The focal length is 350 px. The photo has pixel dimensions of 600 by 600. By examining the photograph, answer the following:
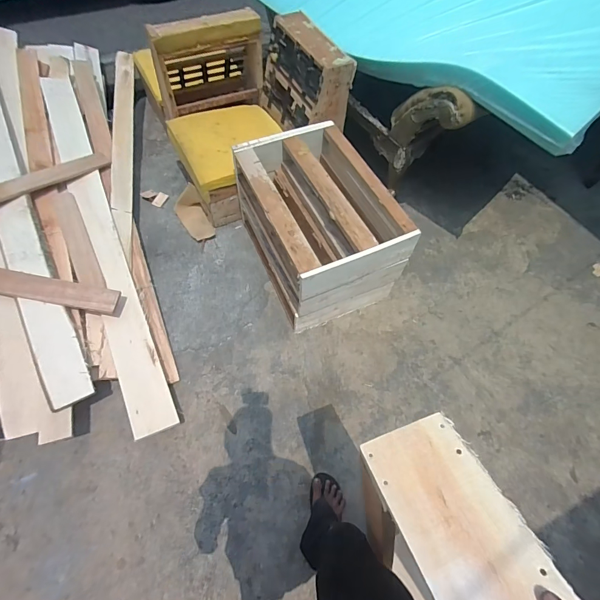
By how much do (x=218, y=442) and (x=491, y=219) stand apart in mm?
1676

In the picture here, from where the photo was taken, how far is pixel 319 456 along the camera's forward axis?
1.262 m

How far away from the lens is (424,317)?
1552mm

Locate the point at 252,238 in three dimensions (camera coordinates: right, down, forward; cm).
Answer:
(-22.2, -29.0, 166.3)

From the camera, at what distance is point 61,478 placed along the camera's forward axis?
1185 mm

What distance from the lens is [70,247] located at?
1405 millimetres

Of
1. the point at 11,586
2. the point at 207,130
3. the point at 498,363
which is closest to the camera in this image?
the point at 11,586

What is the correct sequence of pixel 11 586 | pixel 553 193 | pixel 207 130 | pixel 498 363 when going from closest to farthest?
pixel 11 586, pixel 498 363, pixel 207 130, pixel 553 193

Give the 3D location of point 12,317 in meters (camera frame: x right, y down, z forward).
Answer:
(-0.997, 0.060, 1.223)

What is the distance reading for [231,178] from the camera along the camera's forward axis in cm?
159.4

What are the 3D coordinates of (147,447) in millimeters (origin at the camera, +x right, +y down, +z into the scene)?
(-542, 525, 1253)

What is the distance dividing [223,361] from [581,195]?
2.022 metres

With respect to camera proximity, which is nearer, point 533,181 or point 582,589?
point 582,589

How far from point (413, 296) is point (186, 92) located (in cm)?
148.7

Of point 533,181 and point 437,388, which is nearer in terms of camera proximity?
point 437,388

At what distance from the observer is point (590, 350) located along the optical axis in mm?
1491

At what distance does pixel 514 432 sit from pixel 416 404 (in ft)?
1.194

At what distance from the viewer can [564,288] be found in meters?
1.635

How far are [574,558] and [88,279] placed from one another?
1944 millimetres

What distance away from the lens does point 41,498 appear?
115.7 cm

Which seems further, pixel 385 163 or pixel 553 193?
pixel 553 193

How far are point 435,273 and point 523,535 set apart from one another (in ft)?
4.409

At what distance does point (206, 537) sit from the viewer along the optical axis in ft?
3.723
